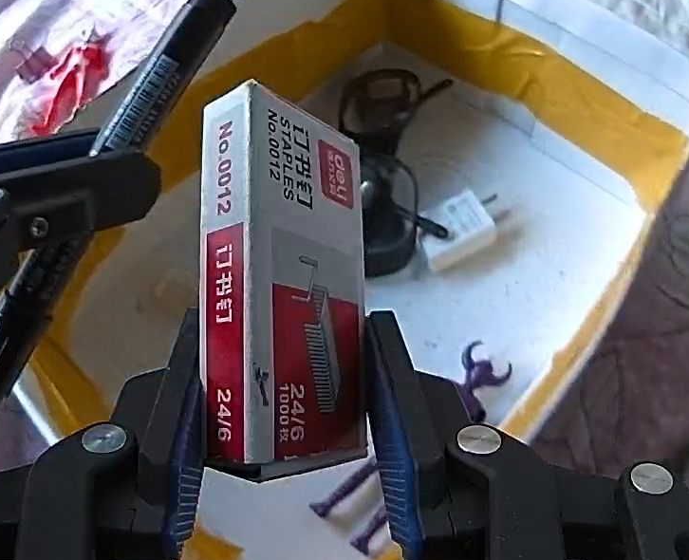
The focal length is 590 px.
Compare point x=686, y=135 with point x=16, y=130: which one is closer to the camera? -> point x=686, y=135
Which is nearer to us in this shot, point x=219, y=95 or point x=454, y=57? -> point x=219, y=95
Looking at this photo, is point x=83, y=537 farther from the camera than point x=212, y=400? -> nope
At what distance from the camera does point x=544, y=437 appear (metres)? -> 0.29 meters
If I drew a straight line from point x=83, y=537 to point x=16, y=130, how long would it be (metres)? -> 0.40 meters
